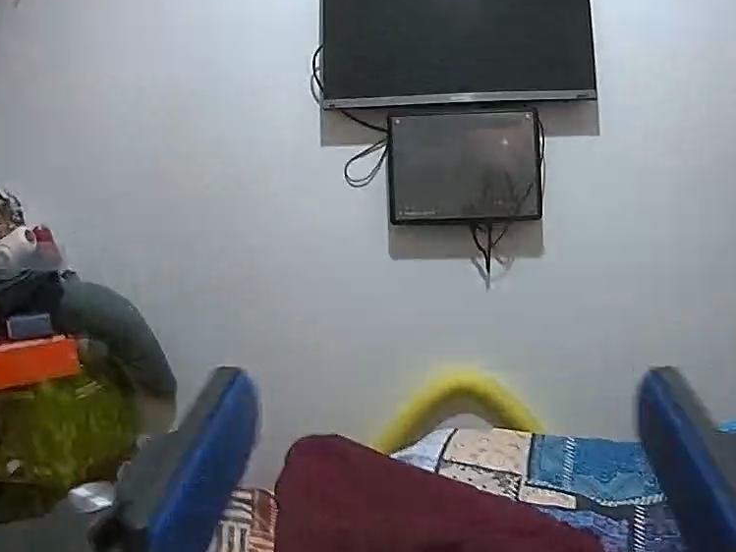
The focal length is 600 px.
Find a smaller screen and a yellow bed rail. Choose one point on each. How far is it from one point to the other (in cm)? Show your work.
Smaller screen: pixel (466, 164), depth: about 154.3 cm
Yellow bed rail: pixel (455, 391), depth: about 160.7 cm
Gap across the image: about 61.2 cm
Depth gap = 160.7 - 154.3 = 6.4 cm
Total distance = sqrt(gap across the image^2 + depth gap^2) = sqrt(61.2^2 + 6.4^2) = 61.5 cm
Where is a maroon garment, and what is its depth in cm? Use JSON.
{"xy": [434, 548], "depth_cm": 38.5}
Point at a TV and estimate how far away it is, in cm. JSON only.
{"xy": [455, 28], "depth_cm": 153.6}
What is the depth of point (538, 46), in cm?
153.2
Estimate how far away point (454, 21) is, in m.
1.54
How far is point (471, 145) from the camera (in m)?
1.54
